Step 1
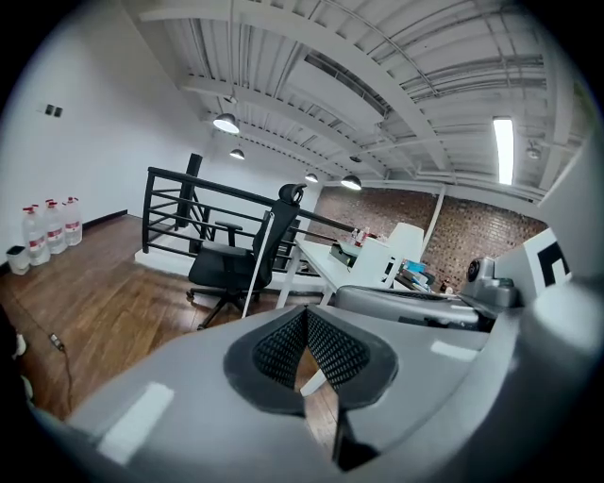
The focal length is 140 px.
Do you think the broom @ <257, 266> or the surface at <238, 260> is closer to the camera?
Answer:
The nearer one is the broom @ <257, 266>.
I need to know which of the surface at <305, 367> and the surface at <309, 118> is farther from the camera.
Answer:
The more distant is the surface at <309, 118>.
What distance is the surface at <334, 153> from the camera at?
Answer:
14.1 ft.
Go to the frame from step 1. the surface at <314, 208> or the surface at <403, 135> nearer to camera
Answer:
The surface at <403, 135> sits closer.
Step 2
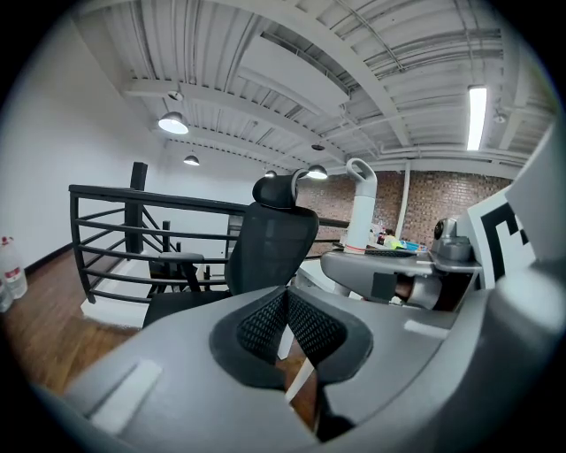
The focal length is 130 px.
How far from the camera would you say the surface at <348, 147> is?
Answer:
About 10.8 ft from the camera.
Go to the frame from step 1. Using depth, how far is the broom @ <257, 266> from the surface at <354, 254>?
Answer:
About 2.0 ft, straight-line.
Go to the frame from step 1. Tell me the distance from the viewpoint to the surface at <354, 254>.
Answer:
It's roughly 2.8 ft from the lens.
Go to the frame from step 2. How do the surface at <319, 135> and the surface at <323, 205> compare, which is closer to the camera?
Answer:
The surface at <319, 135> is in front.
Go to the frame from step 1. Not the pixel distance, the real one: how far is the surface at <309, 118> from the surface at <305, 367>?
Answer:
roughly 13.2 ft
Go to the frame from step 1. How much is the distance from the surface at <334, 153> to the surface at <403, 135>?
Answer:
About 8.4 ft.
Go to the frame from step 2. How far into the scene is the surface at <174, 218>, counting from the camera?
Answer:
Approximately 13.5 ft.
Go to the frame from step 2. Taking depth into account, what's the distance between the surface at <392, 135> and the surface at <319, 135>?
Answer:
About 5.7 ft apart.
